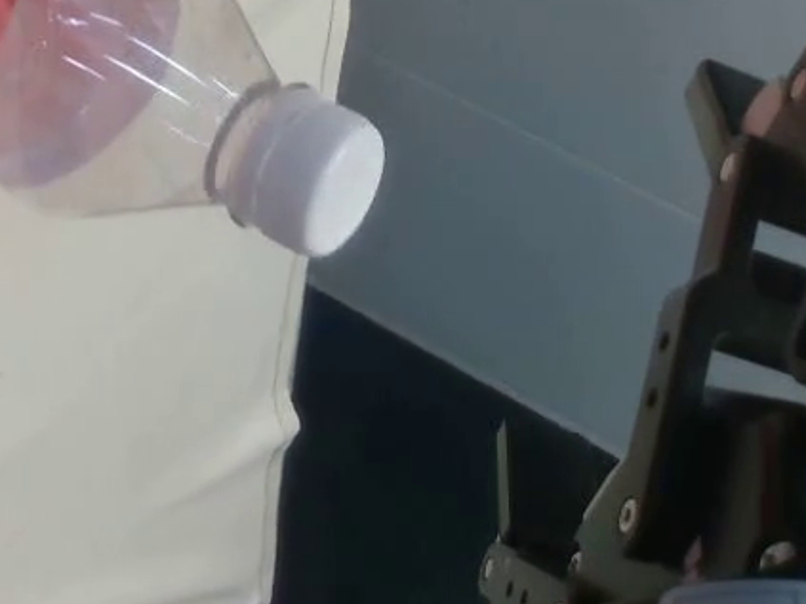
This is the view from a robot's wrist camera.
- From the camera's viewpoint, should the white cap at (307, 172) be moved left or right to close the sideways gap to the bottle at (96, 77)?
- left
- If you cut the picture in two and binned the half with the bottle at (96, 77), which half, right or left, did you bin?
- left
